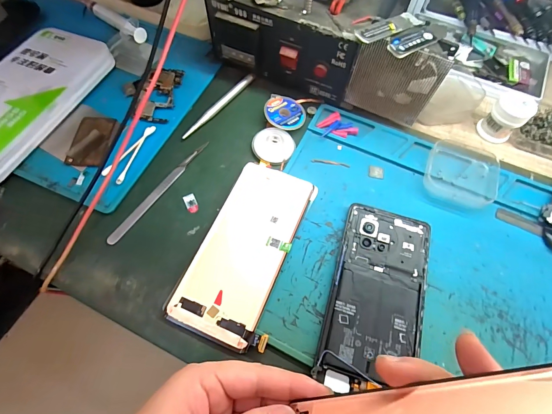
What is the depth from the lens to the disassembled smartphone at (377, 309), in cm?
24.6
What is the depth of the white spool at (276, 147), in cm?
30.9
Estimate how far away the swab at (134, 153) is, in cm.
30.2
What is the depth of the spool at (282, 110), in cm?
32.5
